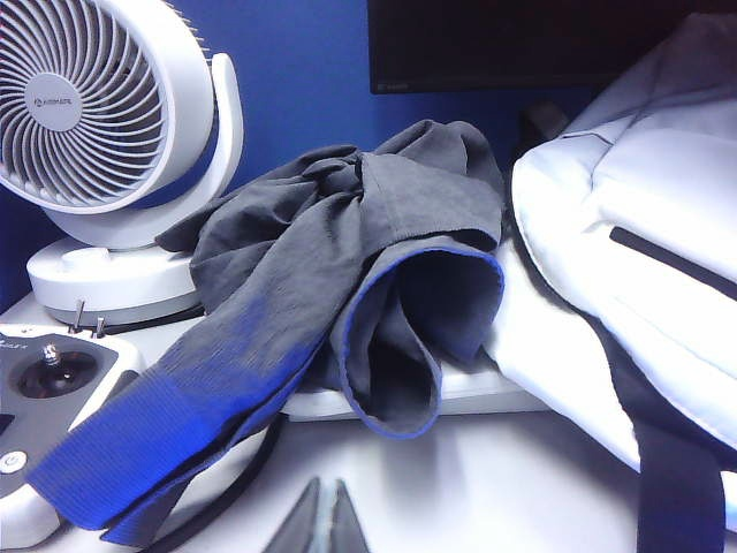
Which is more close to camera, the spot at pixel 149,69 or the spot at pixel 206,484? Answer: The spot at pixel 206,484.
What is the distance between the camera and the white controller @ 36,391? Answer: 322 mm.
If I'm looking through this camera, how far away is the spot at pixel 13,441? Answer: 281 mm.
How much distance lies between the white controller @ 36,391 and the spot at pixel 597,270, point to point? Answer: 333 mm.
What is the distance between the camera and the spot at pixel 418,203? Answer: 303 mm.
What's the length of the vector from the spot at pixel 149,69 to the spot at pixel 13,441? Answer: 291 mm.
I want to know how far the spot at pixel 597,270 is from the camera. Answer: 263 mm.
the spot at pixel 485,38 vs the spot at pixel 233,386, which is further away Answer: The spot at pixel 485,38.
